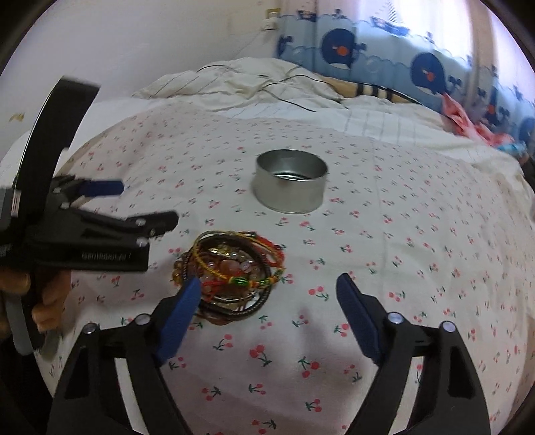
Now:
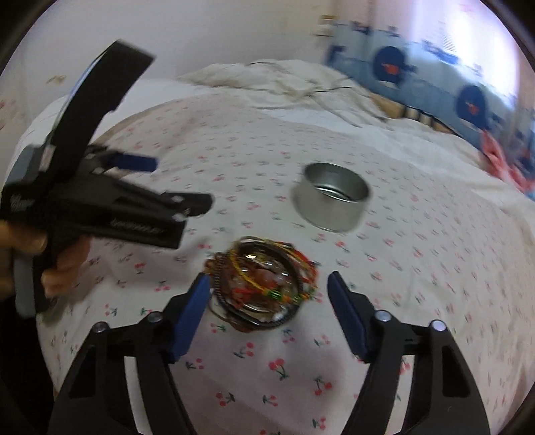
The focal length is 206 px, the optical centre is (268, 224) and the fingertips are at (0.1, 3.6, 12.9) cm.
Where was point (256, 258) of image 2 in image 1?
[220, 250]
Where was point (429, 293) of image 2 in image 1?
[406, 255]
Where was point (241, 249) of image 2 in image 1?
[204, 244]
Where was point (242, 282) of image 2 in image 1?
[209, 275]
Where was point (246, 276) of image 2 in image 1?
[211, 269]
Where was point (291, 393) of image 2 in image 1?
[277, 378]
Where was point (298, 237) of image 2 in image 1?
[261, 224]
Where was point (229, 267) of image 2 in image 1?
[194, 264]
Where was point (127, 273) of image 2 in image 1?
[105, 288]
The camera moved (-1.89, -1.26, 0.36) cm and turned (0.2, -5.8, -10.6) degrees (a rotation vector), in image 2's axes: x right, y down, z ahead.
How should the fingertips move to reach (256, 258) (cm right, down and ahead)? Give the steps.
Same point in image 1: (220, 250)
Lens distortion: too large to triangulate
Depth ~ 18.6 cm
Right of the camera = (x - centre x) * depth / focal length = (256 - 268) * 18.6 / 206 = -1.1 cm
Down from the camera = (y - centre y) * depth / focal length = (258 - 224) * 18.6 / 206 = 3.1 cm
From the fingertips = (right, down, depth) - fingertips = (-1.1, 3.1, 18.6) - (0.1, 3.6, 12.9) = (-1.2, -0.5, 5.7) cm
Between the fingers? no
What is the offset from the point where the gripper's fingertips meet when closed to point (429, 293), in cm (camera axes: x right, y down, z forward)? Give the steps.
Same point in image 1: (406, 255)
Lens distortion: too large to triangulate
Depth ~ 17.0 cm
Right of the camera ~ 18.2 cm
Down from the camera ~ 7.8 cm
From the fingertips = (right, down, depth) - fingertips = (18.2, 7.8, 17.0) - (0.1, 3.6, 12.9) = (18.1, 4.2, 4.1) cm
Between the fingers? no
